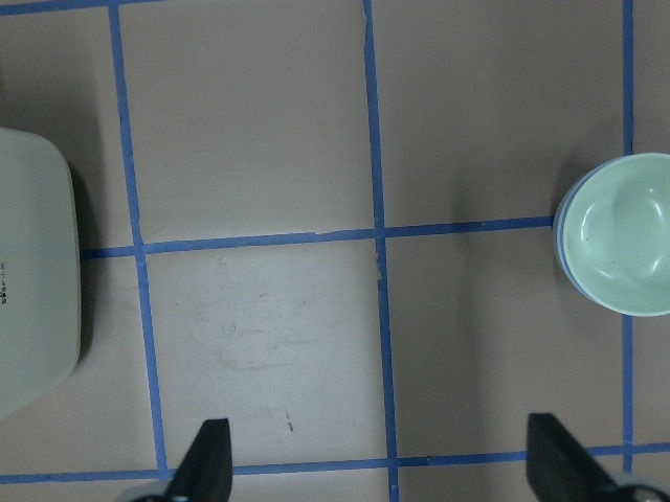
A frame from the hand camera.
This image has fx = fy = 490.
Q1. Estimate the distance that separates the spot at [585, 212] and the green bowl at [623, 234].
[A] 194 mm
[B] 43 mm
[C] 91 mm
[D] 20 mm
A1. B

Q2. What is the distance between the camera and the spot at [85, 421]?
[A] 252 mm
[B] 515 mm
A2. B

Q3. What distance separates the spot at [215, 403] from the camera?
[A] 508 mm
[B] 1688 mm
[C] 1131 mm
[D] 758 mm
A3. A

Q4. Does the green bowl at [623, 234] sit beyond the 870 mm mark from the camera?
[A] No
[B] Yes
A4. A

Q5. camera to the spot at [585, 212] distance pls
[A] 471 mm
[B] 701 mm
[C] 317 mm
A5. A

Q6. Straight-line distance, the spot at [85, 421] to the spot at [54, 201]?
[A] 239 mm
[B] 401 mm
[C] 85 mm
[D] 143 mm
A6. A

